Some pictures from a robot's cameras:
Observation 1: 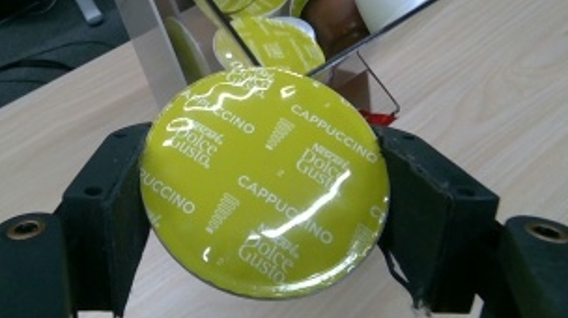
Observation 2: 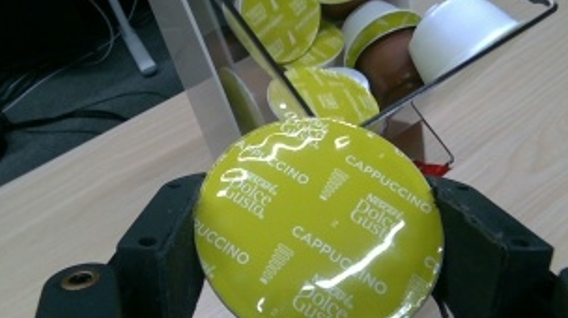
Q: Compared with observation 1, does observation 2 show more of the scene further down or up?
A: up
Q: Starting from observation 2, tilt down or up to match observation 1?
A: down
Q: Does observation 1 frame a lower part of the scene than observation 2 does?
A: yes
